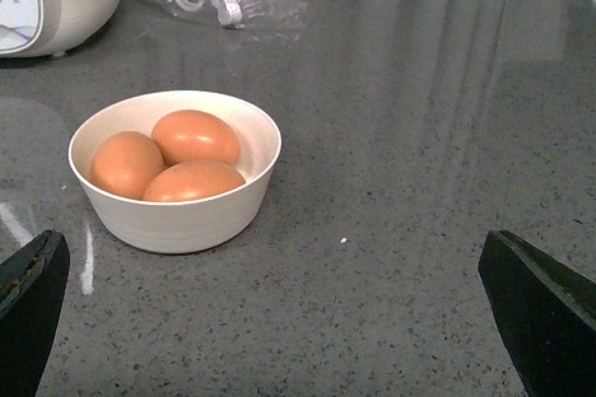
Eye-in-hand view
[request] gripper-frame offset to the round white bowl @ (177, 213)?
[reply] Left 3.0 cm, down 8.3 cm and forward 11.1 cm
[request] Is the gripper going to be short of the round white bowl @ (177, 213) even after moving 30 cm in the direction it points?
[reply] No
